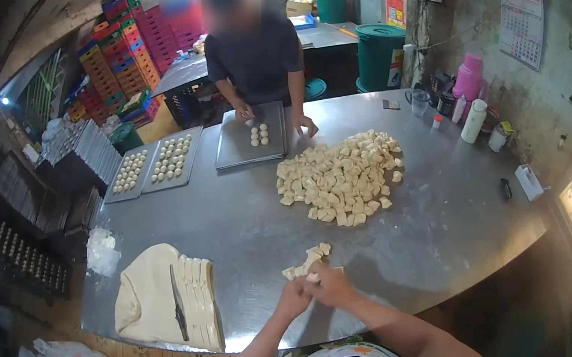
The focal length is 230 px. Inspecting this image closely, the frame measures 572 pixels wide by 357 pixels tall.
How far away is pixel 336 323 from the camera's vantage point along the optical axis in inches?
22.93

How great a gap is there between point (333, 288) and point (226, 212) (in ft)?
1.958

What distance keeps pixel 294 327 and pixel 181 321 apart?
1.264ft

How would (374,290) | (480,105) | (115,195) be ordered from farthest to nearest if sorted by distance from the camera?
(115,195) → (480,105) → (374,290)

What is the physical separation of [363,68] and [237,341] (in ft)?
6.476

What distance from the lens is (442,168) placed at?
0.875 meters

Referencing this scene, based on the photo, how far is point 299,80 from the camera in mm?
1088

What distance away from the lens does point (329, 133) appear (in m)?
1.111

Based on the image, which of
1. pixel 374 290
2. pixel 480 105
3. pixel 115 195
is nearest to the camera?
pixel 374 290

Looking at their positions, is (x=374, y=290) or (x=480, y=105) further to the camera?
(x=480, y=105)

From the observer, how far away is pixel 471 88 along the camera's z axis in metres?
0.839

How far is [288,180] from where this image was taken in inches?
36.41

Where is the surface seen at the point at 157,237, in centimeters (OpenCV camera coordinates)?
(-59.0, 26.6, 90.5)

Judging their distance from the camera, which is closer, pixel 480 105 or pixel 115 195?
pixel 480 105

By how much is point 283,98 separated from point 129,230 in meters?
1.096

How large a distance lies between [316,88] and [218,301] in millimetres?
1796

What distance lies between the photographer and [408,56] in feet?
3.990

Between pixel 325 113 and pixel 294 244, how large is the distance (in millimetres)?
739

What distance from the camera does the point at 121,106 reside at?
3.522 metres

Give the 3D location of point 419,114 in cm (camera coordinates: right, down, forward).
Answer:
(74.6, -36.4, 109.9)

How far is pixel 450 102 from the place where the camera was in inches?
39.00

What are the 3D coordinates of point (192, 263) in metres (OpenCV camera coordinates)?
(-0.349, 0.313, 0.762)
